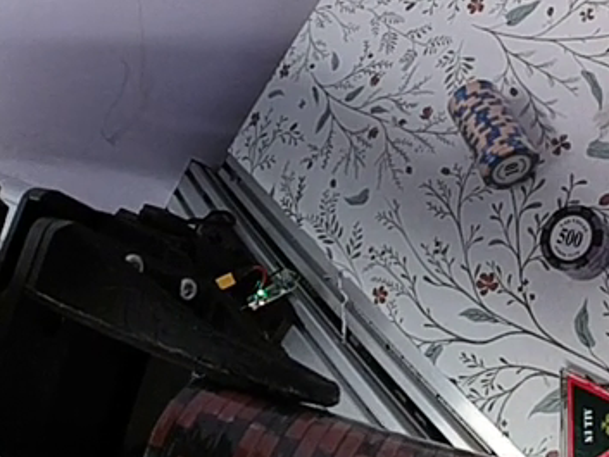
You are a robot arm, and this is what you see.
Which lies at the greater depth: the spot at pixel (411, 278) or the spot at pixel (540, 218)? Tell me briefly. -> The spot at pixel (411, 278) is deeper.
The spot at pixel (421, 137) is it farther from camera than the spot at pixel (49, 87)? -> No
Tell me the distance from the viewpoint to the spot at pixel (12, 23). Tell me briefly. -> Around 56.2 centimetres.
Say how far the spot at pixel (411, 278) is from the spot at pixel (540, 218). Tell me briefly. -> It comes to 10.7 centimetres.
Along the camera's viewing axis, how much farther is the spot at pixel (359, 7) than the spot at pixel (152, 328)? Tell me briefly. -> 44.9 centimetres more distance.
Q: distance between the spot at pixel (421, 137) and the spot at pixel (49, 87)? Tell me briefly. -> It's about 42.8 centimetres.
